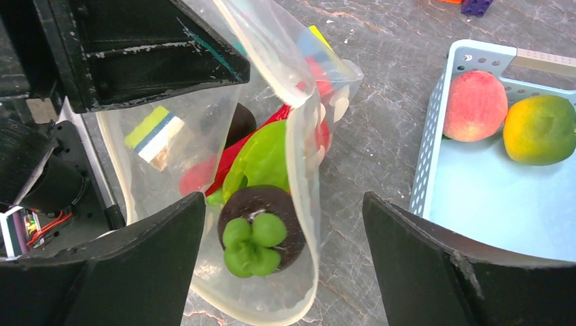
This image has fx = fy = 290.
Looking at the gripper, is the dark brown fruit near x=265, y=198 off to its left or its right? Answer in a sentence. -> The side of the gripper that the dark brown fruit near x=265, y=198 is on is the left.
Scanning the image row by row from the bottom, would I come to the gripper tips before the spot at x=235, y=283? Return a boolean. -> False.
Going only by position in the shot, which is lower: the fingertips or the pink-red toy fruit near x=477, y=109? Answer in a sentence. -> The fingertips are lower in the shot.
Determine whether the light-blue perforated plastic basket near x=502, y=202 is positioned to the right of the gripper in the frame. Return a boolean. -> True
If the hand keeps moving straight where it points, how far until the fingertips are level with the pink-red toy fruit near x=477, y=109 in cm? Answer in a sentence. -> The remaining forward travel before the fingers are even with the pink-red toy fruit near x=477, y=109 is 15.3 centimetres.
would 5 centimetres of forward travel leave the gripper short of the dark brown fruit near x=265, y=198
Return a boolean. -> False
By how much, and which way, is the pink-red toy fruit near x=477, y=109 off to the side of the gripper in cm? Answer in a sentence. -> Compared with the fingertips, the pink-red toy fruit near x=477, y=109 sits off to the side by 19.9 centimetres to the right.
